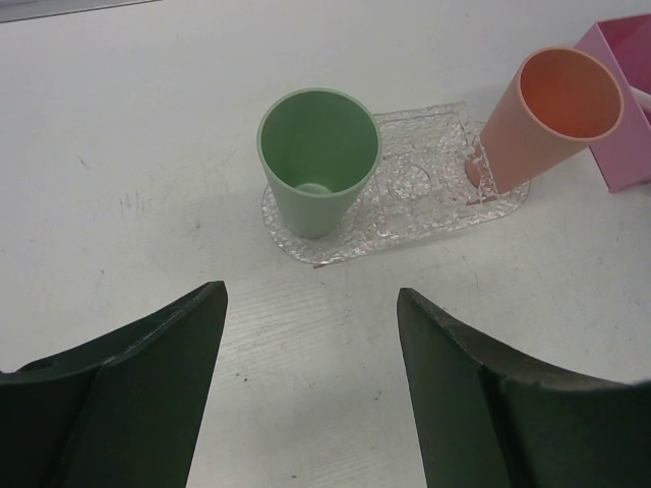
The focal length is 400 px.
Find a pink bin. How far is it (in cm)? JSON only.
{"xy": [625, 149], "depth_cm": 40.9}
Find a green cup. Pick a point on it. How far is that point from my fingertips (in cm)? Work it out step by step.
Where the fingertips would meet: pixel (309, 294), depth ≈ 14.9 cm
Green cup: pixel (319, 142), depth ≈ 34.1 cm
Forward = object depth − fingertip depth = 34.1 − 14.9 = 19.2 cm
Right of the fingertips ≈ 0.2 cm
Down from the fingertips ≈ -10.7 cm
Distance = √(forward² + right² + down²) = √(19.2² + 0.2² + (-10.7)²) = 22.0 cm
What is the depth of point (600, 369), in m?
0.383
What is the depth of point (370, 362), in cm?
36.7
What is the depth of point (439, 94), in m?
0.456
